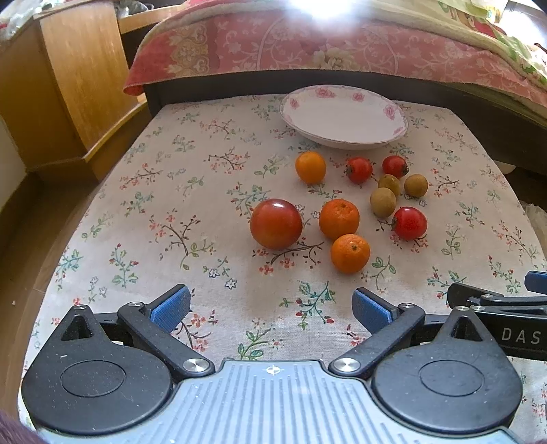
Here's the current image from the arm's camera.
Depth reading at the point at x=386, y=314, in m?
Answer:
0.099 m
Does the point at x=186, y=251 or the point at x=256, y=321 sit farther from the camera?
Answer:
the point at x=186, y=251
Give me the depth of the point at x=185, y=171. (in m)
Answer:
0.296 m
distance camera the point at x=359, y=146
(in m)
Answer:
0.266 m
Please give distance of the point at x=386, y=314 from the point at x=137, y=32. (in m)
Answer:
1.174 m
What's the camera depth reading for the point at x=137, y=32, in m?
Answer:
0.683 m
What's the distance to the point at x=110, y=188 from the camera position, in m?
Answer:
0.285 m
